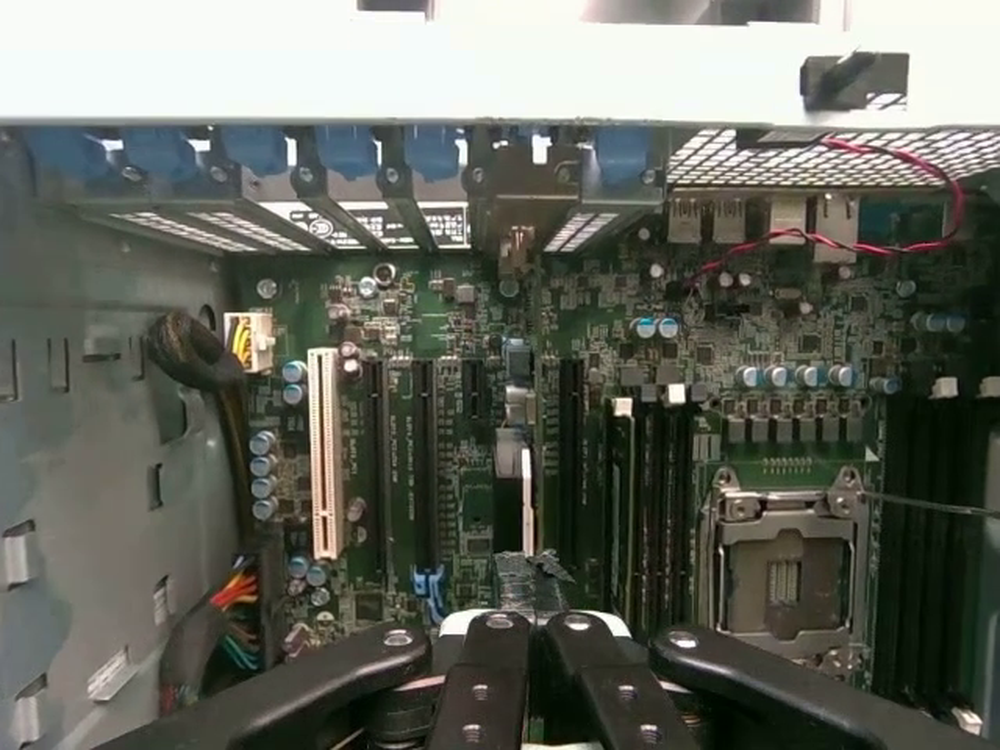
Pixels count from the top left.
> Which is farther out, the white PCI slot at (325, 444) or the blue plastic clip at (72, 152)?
the white PCI slot
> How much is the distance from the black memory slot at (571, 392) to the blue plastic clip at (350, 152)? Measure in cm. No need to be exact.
15 cm
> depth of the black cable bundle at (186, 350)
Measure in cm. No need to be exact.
19 cm
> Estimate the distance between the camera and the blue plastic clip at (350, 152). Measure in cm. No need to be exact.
13 cm
